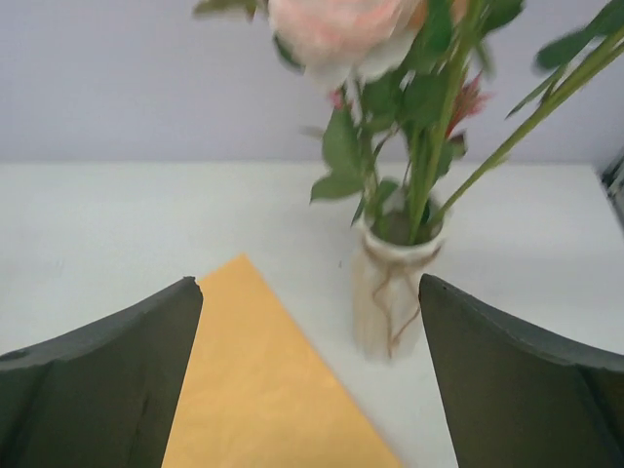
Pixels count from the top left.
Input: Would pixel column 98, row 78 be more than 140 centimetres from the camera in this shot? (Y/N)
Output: N
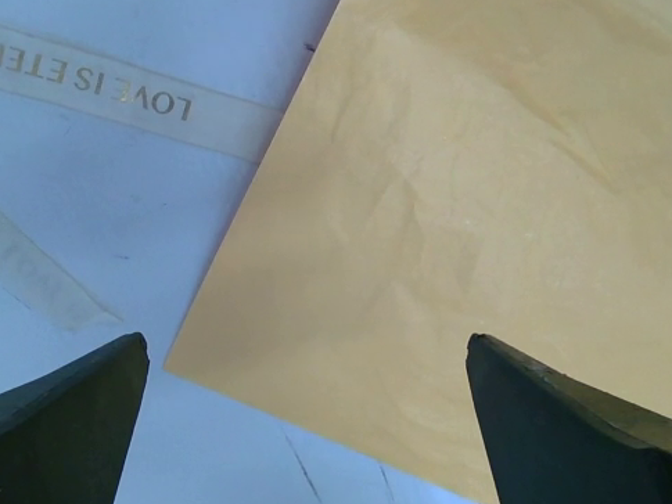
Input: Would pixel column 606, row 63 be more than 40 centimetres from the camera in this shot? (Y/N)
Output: N
